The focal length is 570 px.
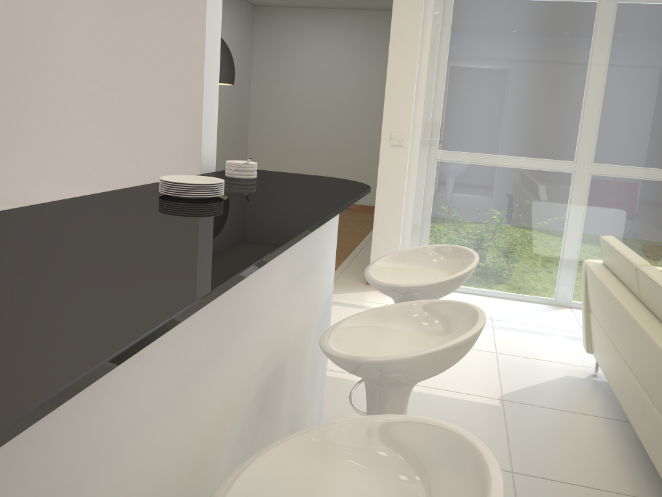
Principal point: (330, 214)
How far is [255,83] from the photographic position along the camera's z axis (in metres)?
9.59

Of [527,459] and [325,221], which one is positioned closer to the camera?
[325,221]

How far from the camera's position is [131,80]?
251cm

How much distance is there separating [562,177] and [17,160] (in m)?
4.11

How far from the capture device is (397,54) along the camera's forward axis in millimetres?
4920

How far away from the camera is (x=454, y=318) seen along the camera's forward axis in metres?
1.66

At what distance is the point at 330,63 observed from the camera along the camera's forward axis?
9252 mm

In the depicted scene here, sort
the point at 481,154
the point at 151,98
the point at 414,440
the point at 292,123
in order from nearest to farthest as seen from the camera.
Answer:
the point at 414,440
the point at 151,98
the point at 481,154
the point at 292,123

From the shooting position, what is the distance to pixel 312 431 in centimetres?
107

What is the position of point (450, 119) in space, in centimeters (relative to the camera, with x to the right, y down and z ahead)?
(105, -84, 505)

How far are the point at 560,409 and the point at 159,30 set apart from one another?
2839 millimetres

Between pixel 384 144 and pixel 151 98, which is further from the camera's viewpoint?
pixel 384 144

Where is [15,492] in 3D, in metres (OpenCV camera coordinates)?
(-0.38, 0.33, 0.69)

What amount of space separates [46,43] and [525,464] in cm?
290

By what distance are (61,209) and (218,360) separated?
0.61 metres

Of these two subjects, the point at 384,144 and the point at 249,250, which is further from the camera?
the point at 384,144

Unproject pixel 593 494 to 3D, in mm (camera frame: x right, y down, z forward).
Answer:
(1118, 1194, 2442)

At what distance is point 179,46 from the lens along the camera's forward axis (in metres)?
2.44

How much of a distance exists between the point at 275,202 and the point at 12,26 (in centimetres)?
167

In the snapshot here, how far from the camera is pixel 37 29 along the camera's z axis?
2.58 m

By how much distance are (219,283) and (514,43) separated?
4.52 meters

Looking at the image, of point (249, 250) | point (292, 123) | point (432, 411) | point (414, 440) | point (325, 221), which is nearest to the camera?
point (414, 440)

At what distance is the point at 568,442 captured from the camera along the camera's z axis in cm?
284
